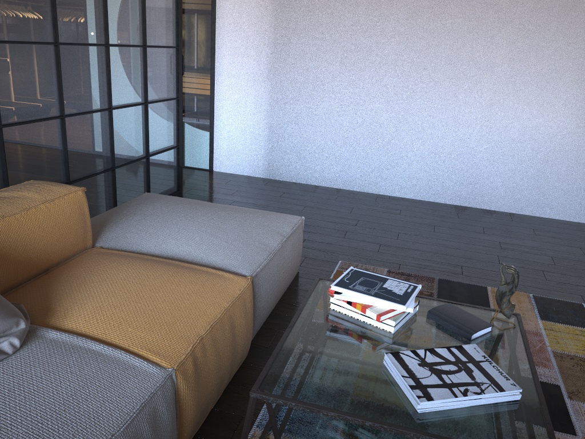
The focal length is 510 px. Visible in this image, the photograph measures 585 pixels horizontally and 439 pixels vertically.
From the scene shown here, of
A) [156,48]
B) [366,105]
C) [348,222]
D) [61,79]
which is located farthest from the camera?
[366,105]

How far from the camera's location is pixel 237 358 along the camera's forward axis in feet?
6.32

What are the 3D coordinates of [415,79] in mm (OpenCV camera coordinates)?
(1060, -1237, 4383)

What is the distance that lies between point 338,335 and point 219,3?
3941mm

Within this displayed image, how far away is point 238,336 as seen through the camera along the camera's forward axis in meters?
1.90

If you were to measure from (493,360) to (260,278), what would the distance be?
3.39ft

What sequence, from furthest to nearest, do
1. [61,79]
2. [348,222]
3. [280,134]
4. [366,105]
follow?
[280,134] > [366,105] > [348,222] > [61,79]

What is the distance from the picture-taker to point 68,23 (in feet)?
8.84

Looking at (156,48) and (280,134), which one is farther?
(280,134)

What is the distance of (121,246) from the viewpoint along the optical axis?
2.30 m

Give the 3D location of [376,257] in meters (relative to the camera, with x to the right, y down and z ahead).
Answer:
(0.55, 0.23, 3.31)

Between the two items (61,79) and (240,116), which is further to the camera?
(240,116)

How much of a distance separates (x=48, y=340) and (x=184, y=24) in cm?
404

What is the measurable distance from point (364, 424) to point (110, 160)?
8.40ft

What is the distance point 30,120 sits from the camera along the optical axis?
2.54 meters

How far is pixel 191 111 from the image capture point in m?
5.08

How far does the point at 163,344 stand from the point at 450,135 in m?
3.58

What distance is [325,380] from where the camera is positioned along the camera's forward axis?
1.39 m

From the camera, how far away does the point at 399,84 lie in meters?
4.43

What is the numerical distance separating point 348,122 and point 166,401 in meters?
3.64

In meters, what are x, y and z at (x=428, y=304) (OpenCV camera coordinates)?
(0.50, 0.30, 1.85)

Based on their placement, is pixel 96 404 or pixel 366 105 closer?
pixel 96 404

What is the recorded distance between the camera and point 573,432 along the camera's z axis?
1.85 metres
